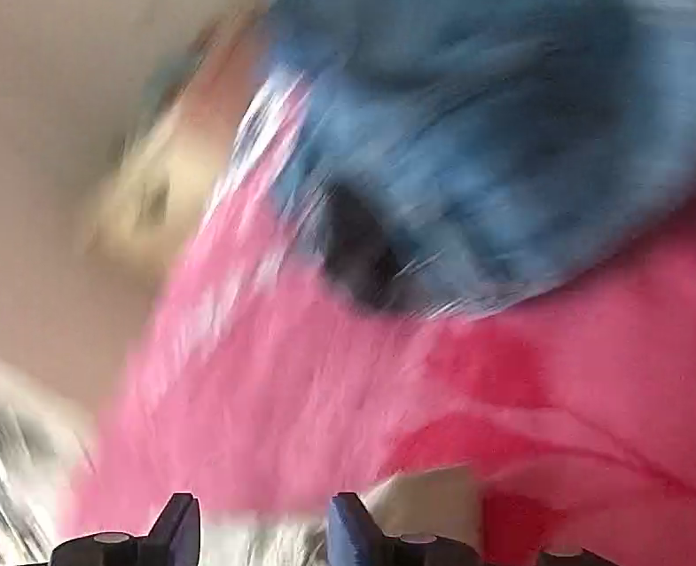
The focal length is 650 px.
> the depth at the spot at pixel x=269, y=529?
~29.8 cm
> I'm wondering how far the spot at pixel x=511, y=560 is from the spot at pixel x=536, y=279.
~9.8 cm
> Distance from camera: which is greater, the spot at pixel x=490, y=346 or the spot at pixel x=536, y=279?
the spot at pixel x=490, y=346
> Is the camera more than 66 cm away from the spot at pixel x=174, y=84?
yes
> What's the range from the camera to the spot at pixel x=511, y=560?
~20.9 cm
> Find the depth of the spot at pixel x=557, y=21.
~21.8 cm
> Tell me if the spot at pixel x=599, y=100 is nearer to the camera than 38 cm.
yes
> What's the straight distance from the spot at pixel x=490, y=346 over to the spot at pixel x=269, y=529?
~13.5 cm
